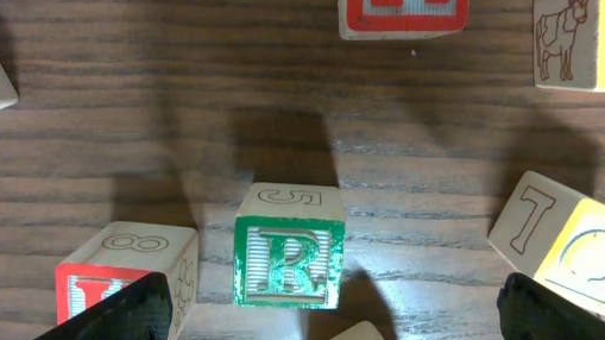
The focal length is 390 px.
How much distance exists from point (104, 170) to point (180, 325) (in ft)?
0.185

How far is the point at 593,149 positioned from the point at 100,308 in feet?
0.500

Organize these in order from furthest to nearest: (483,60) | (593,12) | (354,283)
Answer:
1. (354,283)
2. (483,60)
3. (593,12)

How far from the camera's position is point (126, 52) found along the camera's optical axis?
0.404ft

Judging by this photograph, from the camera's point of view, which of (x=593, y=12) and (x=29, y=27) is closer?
(x=593, y=12)

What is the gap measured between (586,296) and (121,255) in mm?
135

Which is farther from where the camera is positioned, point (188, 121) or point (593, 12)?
point (188, 121)

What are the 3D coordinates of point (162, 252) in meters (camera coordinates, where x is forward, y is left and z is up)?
(0.118, 0.041, -0.024)

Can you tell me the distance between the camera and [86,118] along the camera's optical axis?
0.423 feet

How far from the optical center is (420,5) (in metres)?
0.089

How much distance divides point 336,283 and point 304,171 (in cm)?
4.0

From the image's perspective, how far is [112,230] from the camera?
131mm

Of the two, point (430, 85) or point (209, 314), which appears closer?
point (430, 85)

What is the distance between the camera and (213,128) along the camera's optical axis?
0.129 meters

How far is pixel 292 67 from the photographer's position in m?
0.123

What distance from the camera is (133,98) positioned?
12.7 centimetres

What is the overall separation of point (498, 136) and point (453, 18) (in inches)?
2.11

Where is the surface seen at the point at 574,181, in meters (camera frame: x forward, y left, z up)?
(0.129, -0.096, -0.004)

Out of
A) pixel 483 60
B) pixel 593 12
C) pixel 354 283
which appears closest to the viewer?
pixel 593 12

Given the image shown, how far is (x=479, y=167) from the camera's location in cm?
12.9

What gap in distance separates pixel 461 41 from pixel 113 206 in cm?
12.8

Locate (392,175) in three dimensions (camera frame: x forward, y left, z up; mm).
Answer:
(131, -31, -2)

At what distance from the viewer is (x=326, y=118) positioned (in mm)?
126
